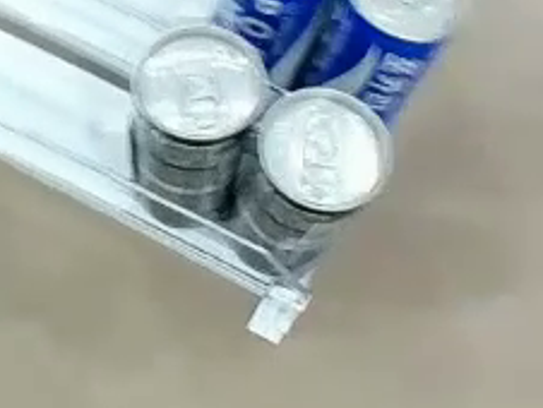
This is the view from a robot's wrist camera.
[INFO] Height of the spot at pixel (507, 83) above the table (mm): 0
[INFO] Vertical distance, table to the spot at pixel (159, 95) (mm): 124
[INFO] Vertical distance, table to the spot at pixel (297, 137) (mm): 124
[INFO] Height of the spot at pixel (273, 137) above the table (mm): 123
